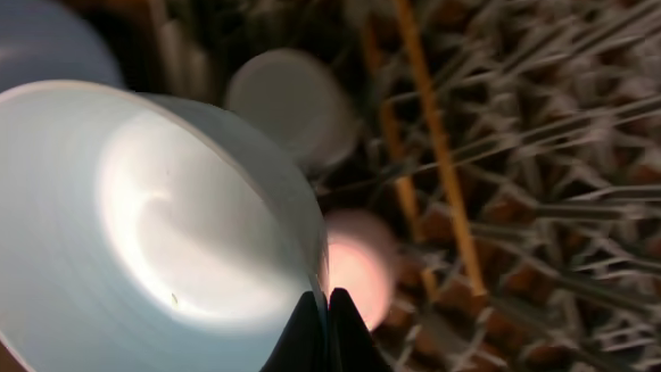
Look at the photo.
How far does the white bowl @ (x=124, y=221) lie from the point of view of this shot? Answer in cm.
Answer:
13.2 centimeters.
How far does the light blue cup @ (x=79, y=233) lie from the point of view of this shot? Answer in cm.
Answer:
12.9 centimeters.
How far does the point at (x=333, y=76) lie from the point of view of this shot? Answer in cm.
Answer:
27.9 centimeters.
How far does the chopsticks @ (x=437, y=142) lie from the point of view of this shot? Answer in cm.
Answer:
27.5 centimeters.
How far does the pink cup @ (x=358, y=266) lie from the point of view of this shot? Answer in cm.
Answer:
24.9 centimeters.
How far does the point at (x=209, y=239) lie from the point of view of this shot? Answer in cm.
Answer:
13.1 centimeters.
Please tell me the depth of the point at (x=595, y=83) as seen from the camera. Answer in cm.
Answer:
27.5 centimeters.
